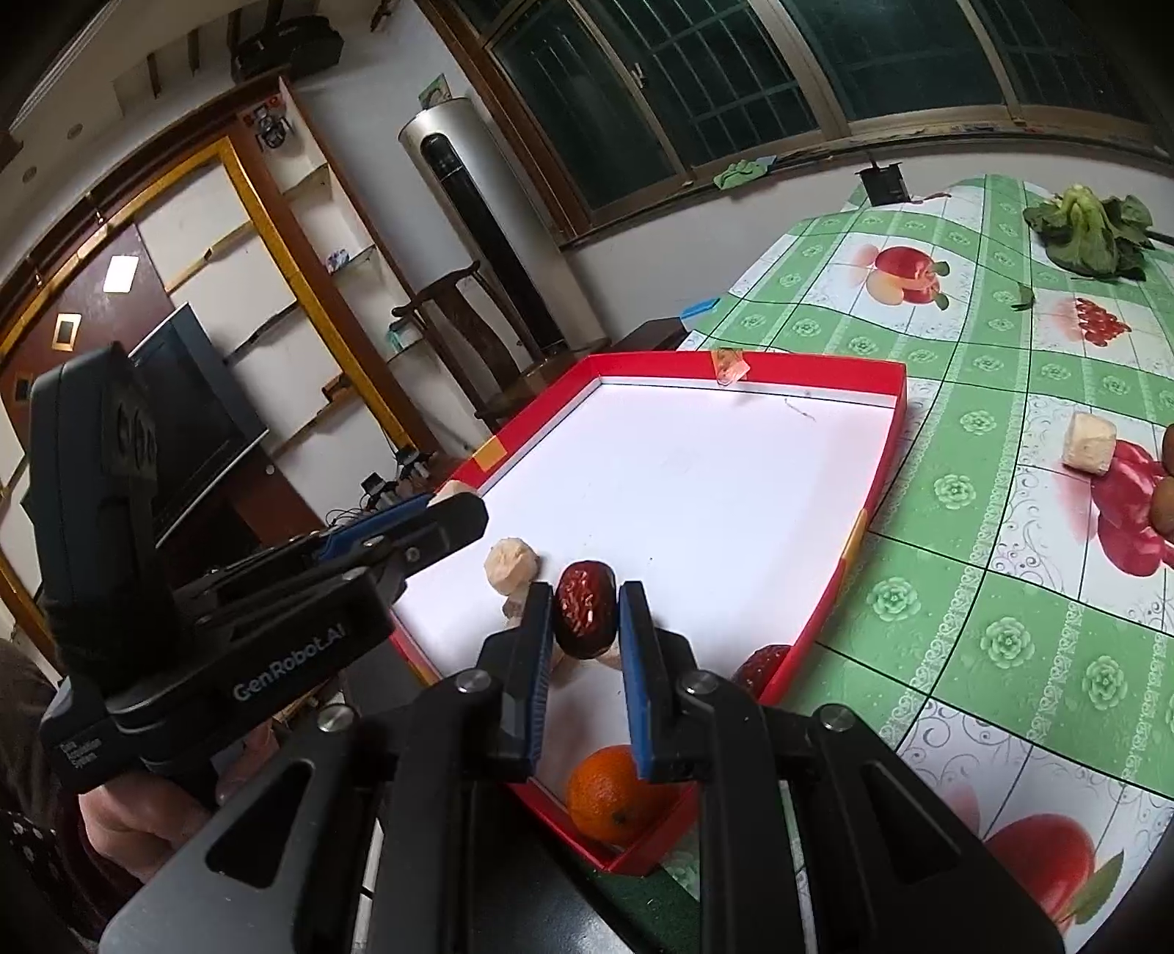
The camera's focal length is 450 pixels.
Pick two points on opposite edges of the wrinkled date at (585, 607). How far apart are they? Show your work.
Actual span ~ 2.7 cm
Edge pixels: (585, 560), (585, 659)
Apparent span = 659 - 560 = 99 px
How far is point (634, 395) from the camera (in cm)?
34.7
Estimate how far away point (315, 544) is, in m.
0.16
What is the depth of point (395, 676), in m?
0.20
